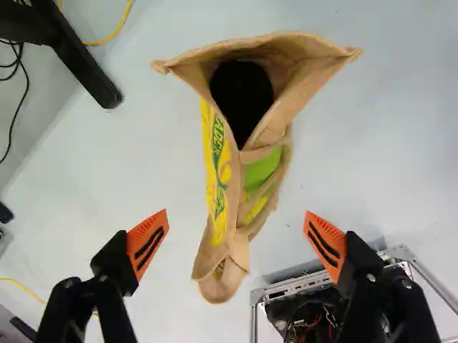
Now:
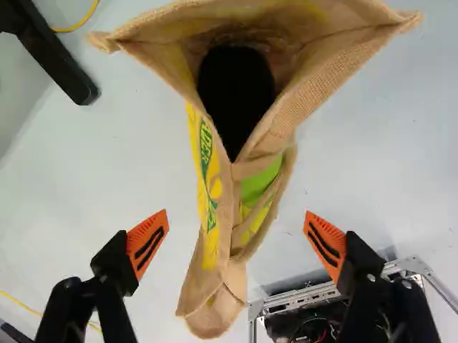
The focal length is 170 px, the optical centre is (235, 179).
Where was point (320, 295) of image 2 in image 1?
[315, 282]
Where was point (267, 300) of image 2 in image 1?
[267, 287]
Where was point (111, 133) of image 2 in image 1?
[131, 133]
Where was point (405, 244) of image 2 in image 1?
[393, 235]
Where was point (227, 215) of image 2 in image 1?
[235, 193]
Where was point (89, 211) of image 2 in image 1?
[106, 204]
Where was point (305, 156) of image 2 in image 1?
[301, 154]
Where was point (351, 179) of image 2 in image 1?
[342, 175]
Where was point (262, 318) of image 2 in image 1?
[262, 303]
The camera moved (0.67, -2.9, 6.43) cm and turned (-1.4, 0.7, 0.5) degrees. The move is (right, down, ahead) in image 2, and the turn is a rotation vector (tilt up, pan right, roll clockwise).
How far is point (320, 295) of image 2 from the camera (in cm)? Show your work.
In image 1: (315, 282)
Lens distortion: small
Corrected for the turn = (315, 282) rotated by (1.4, -0.7, -0.5) degrees = (312, 275)
Disparity in y = 275 - 295 = -20 px
Pixels from centre = 275 - 179 = 96 px
Depth = (focal length * move down - pixels from centre * move ahead) / disparity = (170 * (-2.9) - 96 * 6.43) / (-20) = (-493 - 617.28) / (-20) = -1110.28 / (-20) = 55.5 cm
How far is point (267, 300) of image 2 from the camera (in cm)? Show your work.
In image 1: (267, 287)
Lens distortion: small
Corrected for the turn = (267, 287) rotated by (1.4, -0.7, -0.5) degrees = (265, 281)
Disparity in y = 281 - 300 = -19 px
Pixels from centre = 281 - 179 = 102 px
Depth = (focal length * move down - pixels from centre * move ahead) / disparity = (170 * (-2.9) - 102 * 6.43) / (-19) = (-493 - 655.86) / (-19) = -1148.86 / (-19) = 60.5 cm
